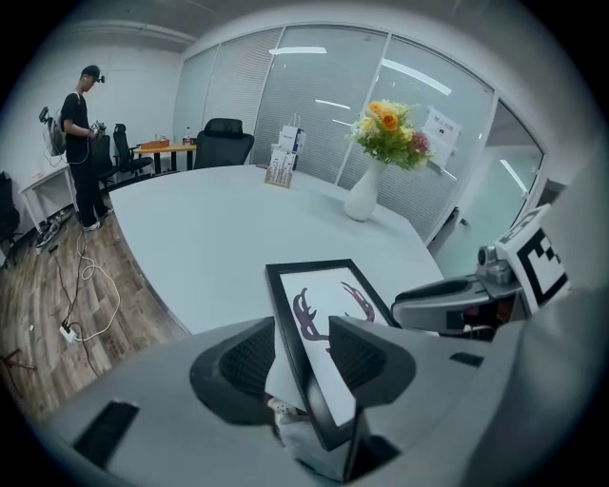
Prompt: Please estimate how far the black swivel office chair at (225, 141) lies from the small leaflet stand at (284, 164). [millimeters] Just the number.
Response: 948

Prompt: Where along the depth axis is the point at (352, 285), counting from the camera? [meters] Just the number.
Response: 0.206

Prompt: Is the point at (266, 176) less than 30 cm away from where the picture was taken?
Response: no

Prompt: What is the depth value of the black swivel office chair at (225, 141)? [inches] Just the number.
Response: 38.7

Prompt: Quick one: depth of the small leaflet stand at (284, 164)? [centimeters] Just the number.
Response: 51.3

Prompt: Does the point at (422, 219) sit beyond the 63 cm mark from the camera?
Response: yes

